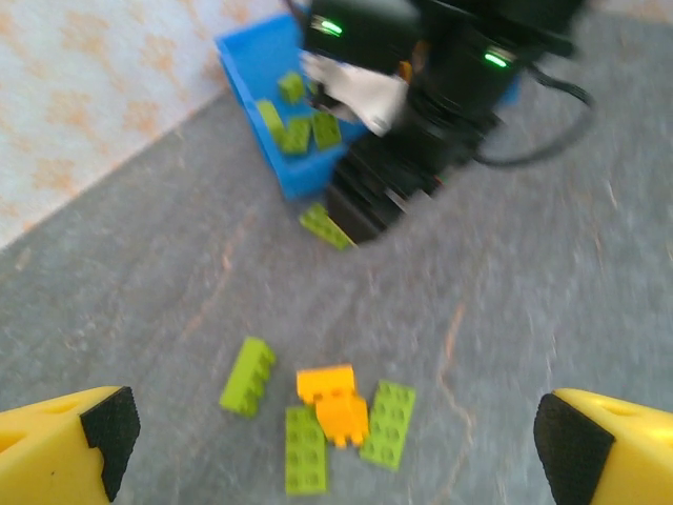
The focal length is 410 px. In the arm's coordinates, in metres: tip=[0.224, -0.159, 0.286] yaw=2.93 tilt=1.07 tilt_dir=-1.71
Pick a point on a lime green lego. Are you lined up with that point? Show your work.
Lime green lego: pixel (244, 389)
Where the gripper would land, going straight down: (390, 502)
Error right in the image ≈ -0.117 m
Error up in the image ≈ 0.083 m
Image right, in the arm's axes = (cos(yaw), sin(yaw)) = (cos(2.93), sin(2.93)) = (-0.978, 0.210)
Image up, in the arm's axes = (-sin(yaw), cos(yaw)) = (-0.210, -0.978)
Move = error right × image right + error up × image up = -0.117 × (-0.978, 0.210) + 0.083 × (-0.210, -0.978) = (0.097, -0.106) m
Goal = tip + move = (0.224, -0.159) + (0.097, -0.106) = (0.321, -0.265) m
Distance to move = √(0.097² + (-0.106)²) = 0.144 m
Lined up (within 0.02 m)? 0.144 ≥ 0.02, so no
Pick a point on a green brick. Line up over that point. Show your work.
Green brick: pixel (305, 437)
Where the gripper would land, going straight down: (390, 502)
Error right in the image ≈ -0.065 m
Error up in the image ≈ 0.045 m
Image right, in the arm's axes = (cos(yaw), sin(yaw)) = (cos(2.93), sin(2.93)) = (-0.978, 0.210)
Image up, in the arm's axes = (-sin(yaw), cos(yaw)) = (-0.210, -0.978)
Move = error right × image right + error up × image up = -0.065 × (-0.978, 0.210) + 0.045 × (-0.210, -0.978) = (0.054, -0.058) m
Goal = tip + move = (0.224, -0.159) + (0.054, -0.058) = (0.278, -0.217) m
Distance to move = √(0.054² + (-0.058)²) = 0.079 m
Lined up already (within 0.02 m)? 0.079 ≥ 0.02, so no
